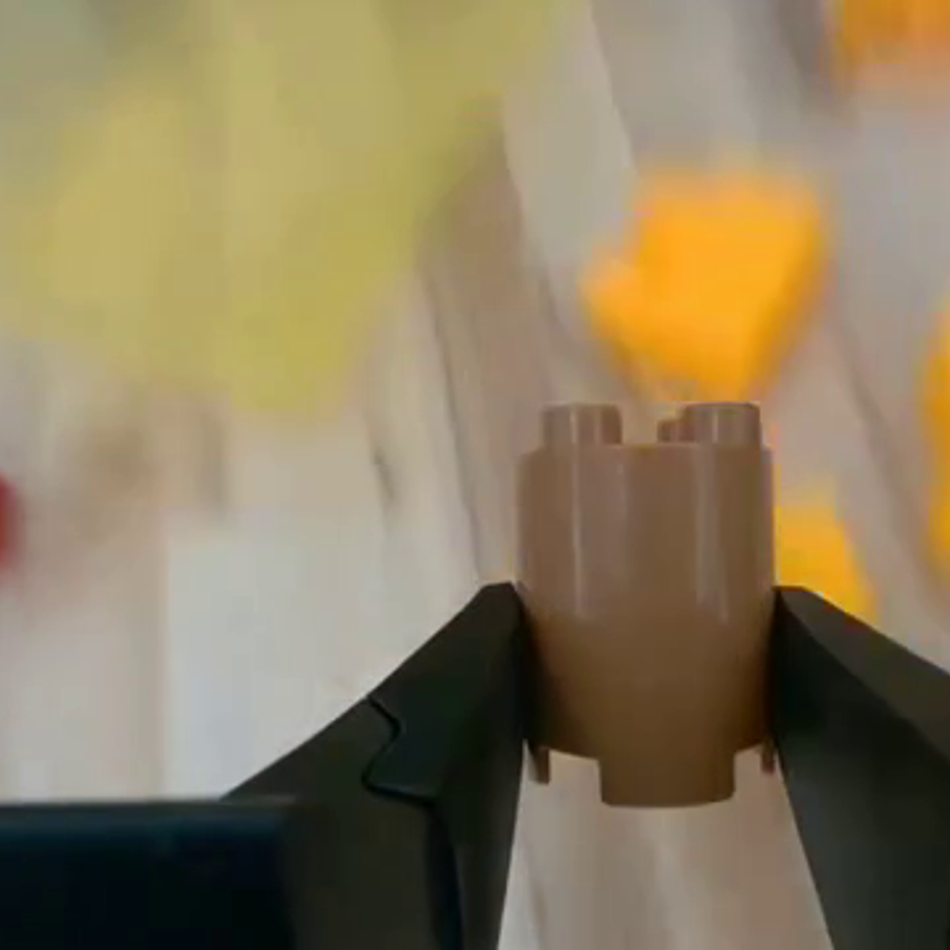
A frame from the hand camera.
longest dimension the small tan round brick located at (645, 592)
approximately 40 mm

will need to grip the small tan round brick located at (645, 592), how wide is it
approximately 28 mm

